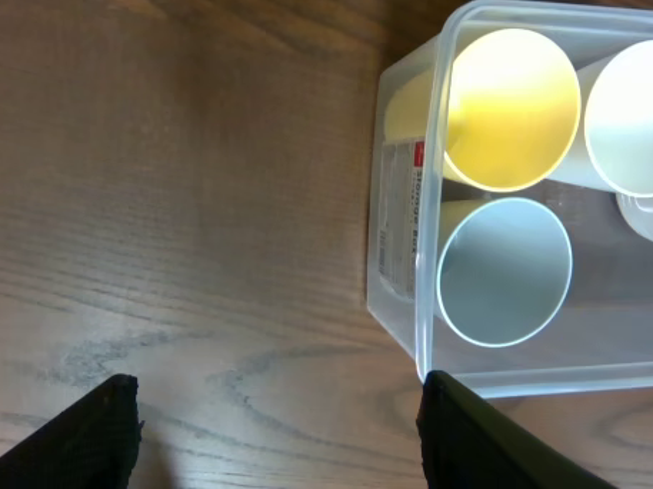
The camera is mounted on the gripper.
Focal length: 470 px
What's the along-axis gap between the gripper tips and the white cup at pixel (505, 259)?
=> 167mm
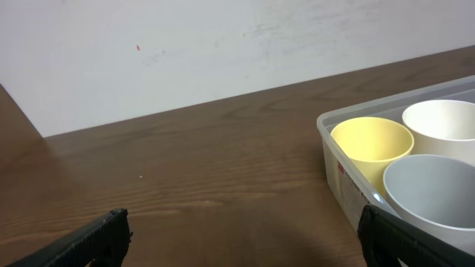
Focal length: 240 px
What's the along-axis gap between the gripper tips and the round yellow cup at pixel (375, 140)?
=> 173mm
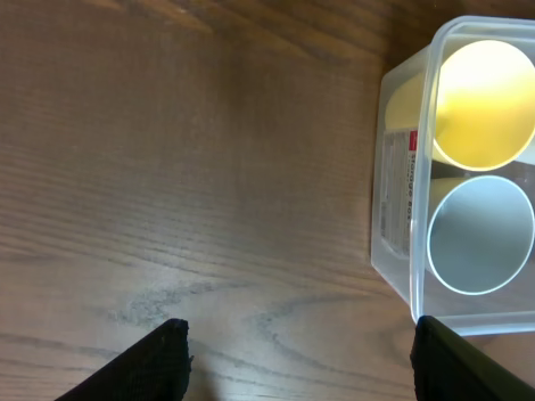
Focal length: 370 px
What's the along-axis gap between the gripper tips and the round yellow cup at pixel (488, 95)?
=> 190mm
